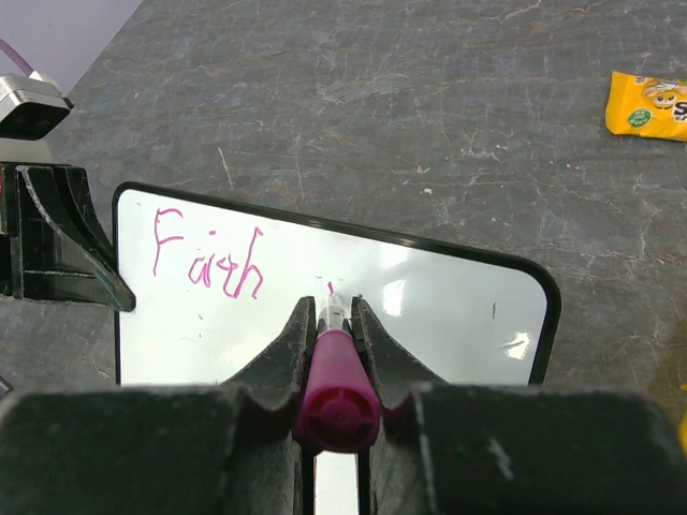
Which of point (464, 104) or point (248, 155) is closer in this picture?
point (464, 104)

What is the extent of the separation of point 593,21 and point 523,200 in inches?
8.19

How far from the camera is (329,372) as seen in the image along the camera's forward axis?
0.080 m

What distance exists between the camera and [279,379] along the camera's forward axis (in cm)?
8.1

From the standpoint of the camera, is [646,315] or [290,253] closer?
[290,253]

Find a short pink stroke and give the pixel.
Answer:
(331,288)

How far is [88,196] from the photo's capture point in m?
0.339

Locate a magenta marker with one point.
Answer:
(335, 392)

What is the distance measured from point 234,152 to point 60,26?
447mm

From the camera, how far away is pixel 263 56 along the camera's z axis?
0.535 m

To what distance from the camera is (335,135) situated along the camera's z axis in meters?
0.442

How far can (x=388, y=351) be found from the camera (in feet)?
0.320

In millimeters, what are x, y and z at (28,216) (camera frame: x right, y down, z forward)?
(-228, -31, 302)

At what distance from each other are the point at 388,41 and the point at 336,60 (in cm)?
6.3

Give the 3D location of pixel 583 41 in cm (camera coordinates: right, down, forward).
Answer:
(23.1, -20.7, 39.6)

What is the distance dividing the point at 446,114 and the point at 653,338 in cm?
25.8

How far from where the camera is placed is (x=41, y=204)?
11.75 inches

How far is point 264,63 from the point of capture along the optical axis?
0.527 meters
